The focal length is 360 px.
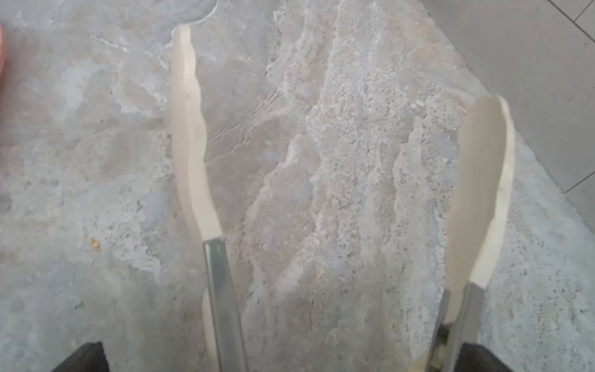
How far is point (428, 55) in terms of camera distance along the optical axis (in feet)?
0.98

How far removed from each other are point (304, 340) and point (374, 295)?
3.9cm

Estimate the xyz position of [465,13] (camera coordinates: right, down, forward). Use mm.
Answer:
(176, -172, 381)

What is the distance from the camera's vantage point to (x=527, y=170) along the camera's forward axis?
248mm

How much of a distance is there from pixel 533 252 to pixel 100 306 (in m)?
0.22

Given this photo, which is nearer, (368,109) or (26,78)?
(26,78)

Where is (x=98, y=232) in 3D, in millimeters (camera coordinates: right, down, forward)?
(-86, 18, 151)

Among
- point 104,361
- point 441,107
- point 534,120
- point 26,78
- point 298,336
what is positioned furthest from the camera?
point 534,120

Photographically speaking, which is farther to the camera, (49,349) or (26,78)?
(26,78)

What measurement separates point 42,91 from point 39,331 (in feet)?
0.39

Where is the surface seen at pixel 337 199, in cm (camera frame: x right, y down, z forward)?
(2.0, 0.6, 19.4)

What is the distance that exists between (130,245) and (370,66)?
203 mm

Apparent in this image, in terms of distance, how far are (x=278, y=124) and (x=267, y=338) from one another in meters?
0.11

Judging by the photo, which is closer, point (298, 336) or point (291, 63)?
point (298, 336)

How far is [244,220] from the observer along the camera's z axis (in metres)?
0.17

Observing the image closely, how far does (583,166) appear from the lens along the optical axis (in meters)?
0.30

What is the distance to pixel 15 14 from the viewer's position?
0.21 metres

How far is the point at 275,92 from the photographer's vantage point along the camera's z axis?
22.7 centimetres

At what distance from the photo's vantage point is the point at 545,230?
222 mm

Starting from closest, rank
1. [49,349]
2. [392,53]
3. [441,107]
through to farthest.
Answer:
[49,349]
[441,107]
[392,53]

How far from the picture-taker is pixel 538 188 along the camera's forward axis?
24.0 cm

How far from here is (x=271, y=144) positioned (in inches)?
7.95

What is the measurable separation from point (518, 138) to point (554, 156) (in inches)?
3.22
